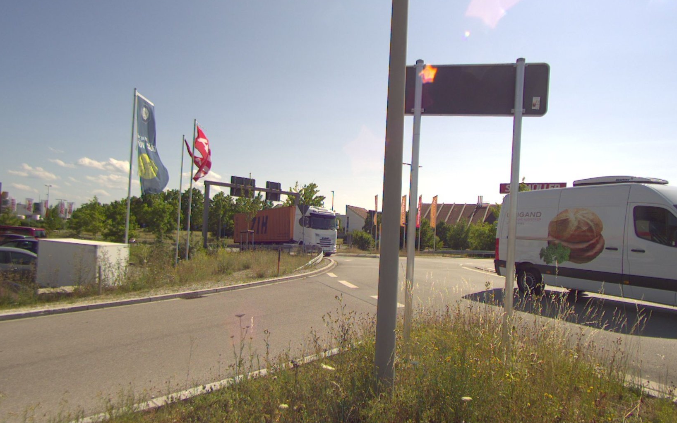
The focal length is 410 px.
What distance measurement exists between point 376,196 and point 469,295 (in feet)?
23.6

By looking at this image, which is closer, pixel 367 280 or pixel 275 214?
pixel 367 280

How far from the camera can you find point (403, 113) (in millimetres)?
3211

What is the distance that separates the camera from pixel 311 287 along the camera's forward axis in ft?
33.0

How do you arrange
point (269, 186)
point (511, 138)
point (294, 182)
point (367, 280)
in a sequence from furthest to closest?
point (294, 182)
point (269, 186)
point (367, 280)
point (511, 138)

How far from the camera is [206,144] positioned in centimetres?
2147

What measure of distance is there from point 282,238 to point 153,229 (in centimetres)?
1049

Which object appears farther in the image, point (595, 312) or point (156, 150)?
point (156, 150)

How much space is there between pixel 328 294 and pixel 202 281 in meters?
3.45

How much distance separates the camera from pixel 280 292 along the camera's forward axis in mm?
9104

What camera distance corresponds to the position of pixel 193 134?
21425 mm

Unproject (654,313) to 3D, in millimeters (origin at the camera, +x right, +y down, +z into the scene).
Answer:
(6043, 1876, 7987)

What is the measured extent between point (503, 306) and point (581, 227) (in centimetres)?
288

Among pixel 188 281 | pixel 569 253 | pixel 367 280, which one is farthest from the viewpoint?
pixel 367 280

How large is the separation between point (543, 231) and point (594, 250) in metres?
1.31

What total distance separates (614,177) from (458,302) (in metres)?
4.47

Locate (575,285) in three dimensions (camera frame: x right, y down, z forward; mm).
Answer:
(5320, 1603, 9327)

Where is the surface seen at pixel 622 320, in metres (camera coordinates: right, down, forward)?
(4.87, 1.81, 7.14)

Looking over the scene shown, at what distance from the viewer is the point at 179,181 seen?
24.4 metres

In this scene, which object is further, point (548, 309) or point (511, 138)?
point (548, 309)

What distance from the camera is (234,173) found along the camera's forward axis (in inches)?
1740

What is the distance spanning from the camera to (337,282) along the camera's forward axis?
37.0 ft

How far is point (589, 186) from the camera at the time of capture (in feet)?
30.5
